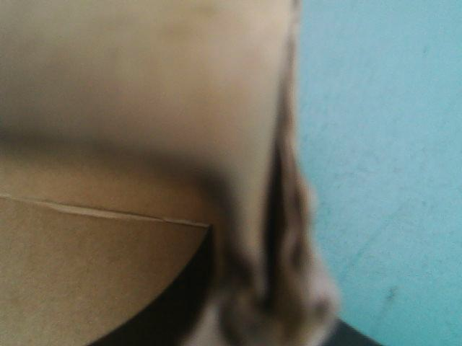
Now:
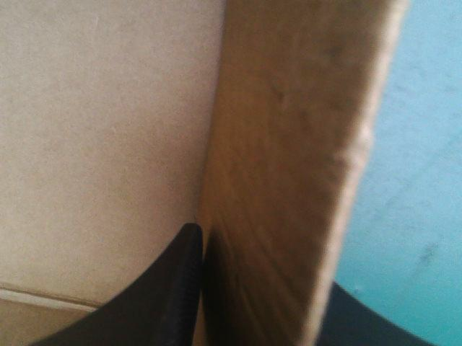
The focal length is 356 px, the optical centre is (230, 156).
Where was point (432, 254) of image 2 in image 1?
[395, 294]
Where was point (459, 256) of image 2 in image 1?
[416, 297]
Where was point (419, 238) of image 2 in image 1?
[383, 281]
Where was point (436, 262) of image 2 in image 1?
[399, 302]
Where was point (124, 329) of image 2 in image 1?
on the gripper
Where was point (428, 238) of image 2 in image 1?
[390, 281]
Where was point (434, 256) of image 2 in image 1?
[397, 296]
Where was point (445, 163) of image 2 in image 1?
[397, 224]
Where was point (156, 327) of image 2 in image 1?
on the gripper
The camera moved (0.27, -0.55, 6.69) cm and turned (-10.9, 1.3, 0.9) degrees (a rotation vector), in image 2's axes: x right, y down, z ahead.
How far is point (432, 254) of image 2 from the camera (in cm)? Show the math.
In image 1: (395, 294)
Lens distortion: small
With the camera's turn undone = (395, 294) rotated by (10.9, -1.3, -0.9) degrees = (379, 217)
Shift in x = 379 − 432 = -53 px
Pixels from centre = 379 − 230 = 149 px
Depth = (focal length × move right − pixels from centre × move ahead) / shift = (356 × 0.27 − 149 × 6.69) / (-53) = (96.12 − 996.81) / (-53) = -900.69 / (-53) = 17.0 cm
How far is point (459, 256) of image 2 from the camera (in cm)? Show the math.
In image 1: (416, 297)
Lens distortion: small
With the camera's turn undone = (416, 297) rotated by (10.9, -1.3, -0.9) degrees = (398, 220)
Shift in x = 398 − 459 = -61 px
Pixels from centre = 398 − 230 = 168 px
Depth = (focal length × move right − pixels from centre × move ahead) / shift = (356 × 0.27 − 168 × 6.69) / (-61) = (96.12 − 1123.92) / (-61) = -1027.8 / (-61) = 16.8 cm
